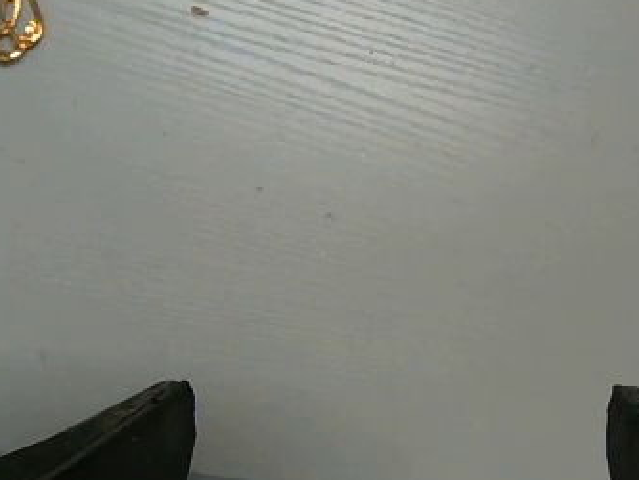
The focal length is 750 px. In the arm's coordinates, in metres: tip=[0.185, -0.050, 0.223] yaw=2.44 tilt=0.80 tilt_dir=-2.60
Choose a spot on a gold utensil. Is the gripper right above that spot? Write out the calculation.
Gold utensil: pixel (10, 27)
Going straight down, the gripper lands at: (268, 293)
Error right in the picture ≈ -0.103 m
Error up in the picture ≈ 0.112 m
Picture right, in the arm's axes = (cos(yaw), sin(yaw)) = (cos(2.44), sin(2.44)) = (-0.764, 0.645)
Picture up, in the arm's axes = (-sin(yaw), cos(yaw)) = (-0.645, -0.764)
Move = error right × picture right + error up × picture up = -0.103 × (-0.764, 0.645) + 0.112 × (-0.645, -0.764) = (0.006, -0.152) m
New position = tip + move = (0.185, -0.050) + (0.006, -0.152) = (0.191, -0.202) m
Distance to move = √(0.006² + (-0.152)²) = 0.152 m
Lined up (within 0.02 m)? 0.152 ≥ 0.02, so no
